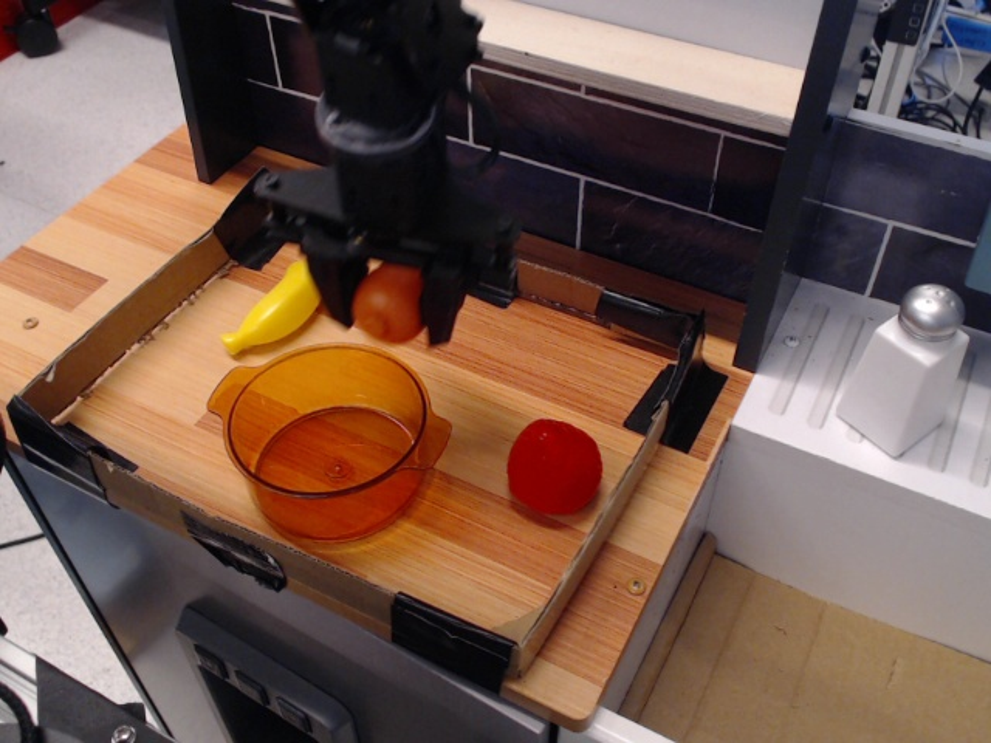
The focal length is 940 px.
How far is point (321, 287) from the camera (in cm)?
38.2
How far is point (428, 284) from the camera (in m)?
0.361
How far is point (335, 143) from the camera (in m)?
0.307
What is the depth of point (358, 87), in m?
0.294
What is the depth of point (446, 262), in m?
0.357
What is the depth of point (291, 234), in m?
0.374
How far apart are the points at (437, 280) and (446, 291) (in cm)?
0.6
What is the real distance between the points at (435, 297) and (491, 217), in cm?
3.9
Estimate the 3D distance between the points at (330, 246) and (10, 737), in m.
0.196
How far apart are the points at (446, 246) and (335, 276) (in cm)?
4.8
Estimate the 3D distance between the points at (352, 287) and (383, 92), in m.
0.122
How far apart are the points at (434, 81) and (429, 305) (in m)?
0.102
